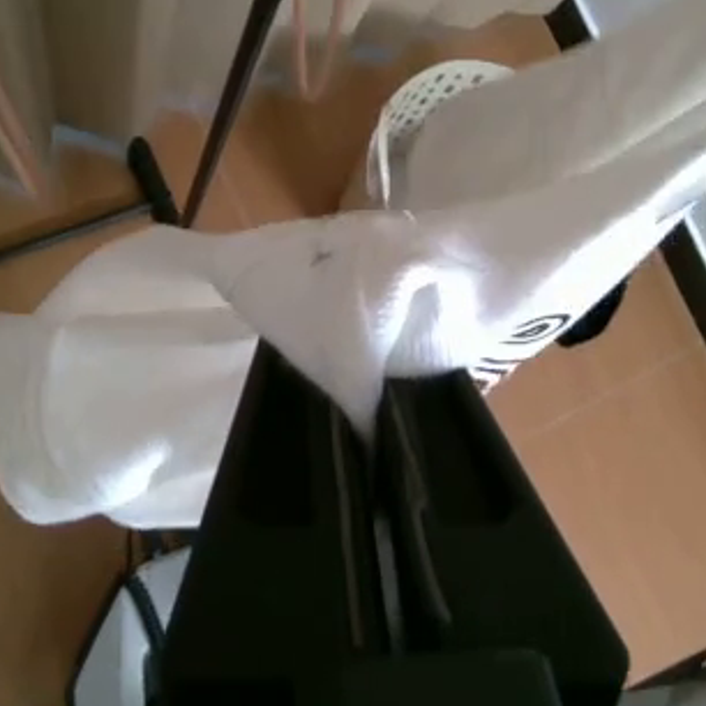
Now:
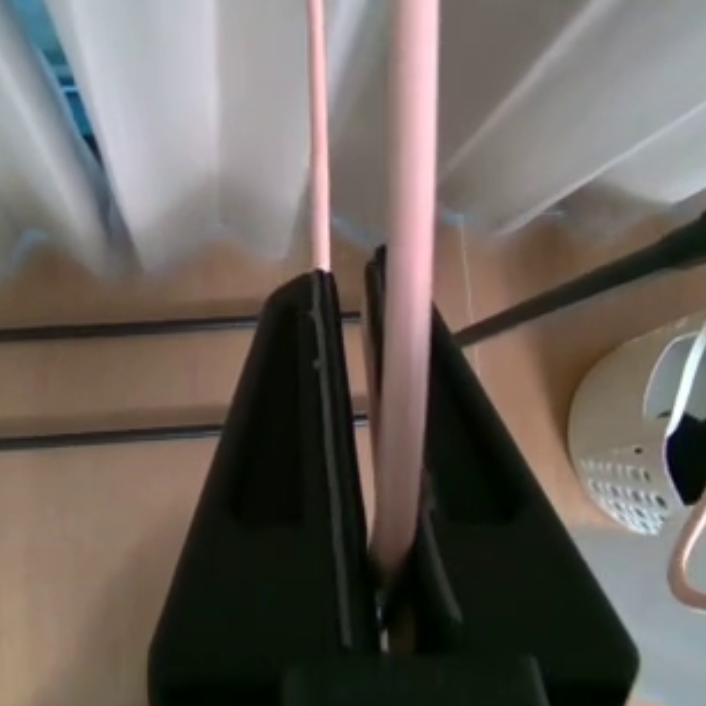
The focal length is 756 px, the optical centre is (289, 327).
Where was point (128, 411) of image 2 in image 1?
out of view
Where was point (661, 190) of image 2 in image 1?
[338, 26]
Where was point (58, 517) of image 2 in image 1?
out of view
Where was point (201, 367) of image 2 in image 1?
[8, 297]
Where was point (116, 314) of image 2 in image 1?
out of view
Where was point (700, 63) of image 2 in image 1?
out of view
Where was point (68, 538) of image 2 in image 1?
out of view
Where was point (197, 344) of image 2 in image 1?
out of view
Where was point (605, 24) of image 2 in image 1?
out of view
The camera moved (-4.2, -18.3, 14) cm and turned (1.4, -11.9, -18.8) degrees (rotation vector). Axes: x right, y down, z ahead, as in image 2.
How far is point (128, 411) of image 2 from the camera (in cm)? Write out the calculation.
Same point in image 1: out of view, so can't triangulate
Depth by eye ≈ 115.2 cm
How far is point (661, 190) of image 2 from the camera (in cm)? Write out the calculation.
Same point in image 1: (338, 26)
Lens distortion: small
With the camera's turn undone = (338, 26) rotated by (-1.4, 11.9, 18.8) degrees = (593, 92)
Disparity in y = 92 − 190 = -98 px
Pixels from centre = 92 − 327 = -235 px
Depth = (focal length × move down − pixels from centre × move ahead) / disparity = (756 × (-18.3) − (-235) × 14) / (-98) = (-13834.8 − (-3290)) / (-98) = -10544.8 / (-98) = 107.6 cm
